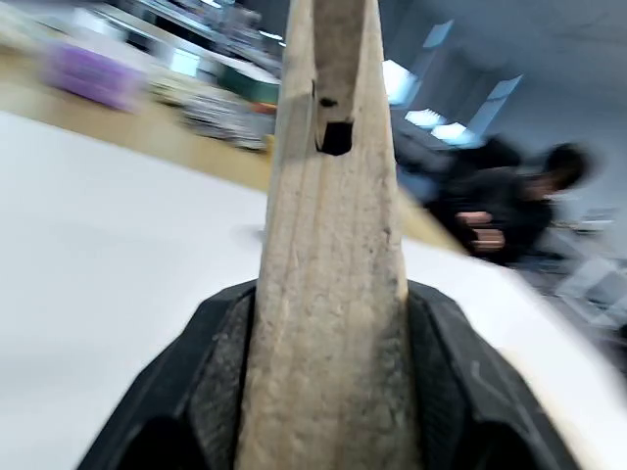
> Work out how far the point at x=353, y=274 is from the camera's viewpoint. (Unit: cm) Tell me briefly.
Roughly 7.9 centimetres.
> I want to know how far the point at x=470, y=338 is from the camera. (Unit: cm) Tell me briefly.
Roughly 6.1 centimetres from the viewpoint.
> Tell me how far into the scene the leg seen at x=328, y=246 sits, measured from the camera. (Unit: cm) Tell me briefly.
Roughly 8.2 centimetres from the viewpoint.
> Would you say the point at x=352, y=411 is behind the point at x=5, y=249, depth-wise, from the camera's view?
No.
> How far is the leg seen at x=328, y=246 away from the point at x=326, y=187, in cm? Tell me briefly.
Roughly 1.9 centimetres.
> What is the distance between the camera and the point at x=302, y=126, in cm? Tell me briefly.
Roughly 9.7 centimetres from the viewpoint.
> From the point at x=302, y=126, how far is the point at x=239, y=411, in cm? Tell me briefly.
Close to 8.5 centimetres.
